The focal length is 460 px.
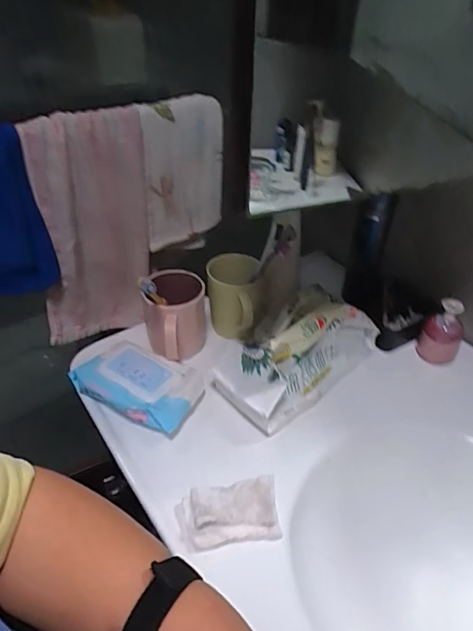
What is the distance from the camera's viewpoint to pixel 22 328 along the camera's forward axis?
1.657 meters

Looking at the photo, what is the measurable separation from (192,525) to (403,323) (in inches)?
16.16

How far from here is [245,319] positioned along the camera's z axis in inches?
24.84

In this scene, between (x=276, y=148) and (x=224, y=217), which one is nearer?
(x=224, y=217)

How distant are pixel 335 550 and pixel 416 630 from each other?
0.131 meters

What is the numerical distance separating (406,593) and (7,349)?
1.500 metres

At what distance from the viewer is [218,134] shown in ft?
2.001

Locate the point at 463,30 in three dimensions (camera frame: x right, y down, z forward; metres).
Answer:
(0.581, -0.726, 1.173)

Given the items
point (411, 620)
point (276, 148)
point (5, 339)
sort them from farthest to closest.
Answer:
point (5, 339) > point (276, 148) > point (411, 620)

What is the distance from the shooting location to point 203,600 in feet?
0.971

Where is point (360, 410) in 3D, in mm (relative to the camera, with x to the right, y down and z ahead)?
(163, 125, 606)

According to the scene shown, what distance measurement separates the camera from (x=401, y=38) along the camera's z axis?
109.0 cm

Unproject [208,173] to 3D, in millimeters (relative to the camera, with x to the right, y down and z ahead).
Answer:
(-39, -199, 646)

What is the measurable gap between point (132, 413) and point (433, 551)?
0.421m

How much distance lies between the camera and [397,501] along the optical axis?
1.955 ft

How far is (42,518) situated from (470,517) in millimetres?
507

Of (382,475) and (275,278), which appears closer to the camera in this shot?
(382,475)

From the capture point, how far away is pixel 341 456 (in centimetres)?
58.9

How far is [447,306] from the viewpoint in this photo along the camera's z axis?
610mm

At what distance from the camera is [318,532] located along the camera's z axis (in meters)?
0.620

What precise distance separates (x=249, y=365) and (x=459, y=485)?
0.303 m

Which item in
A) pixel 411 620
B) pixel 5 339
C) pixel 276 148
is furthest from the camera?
pixel 5 339

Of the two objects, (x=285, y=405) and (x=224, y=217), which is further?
(x=224, y=217)
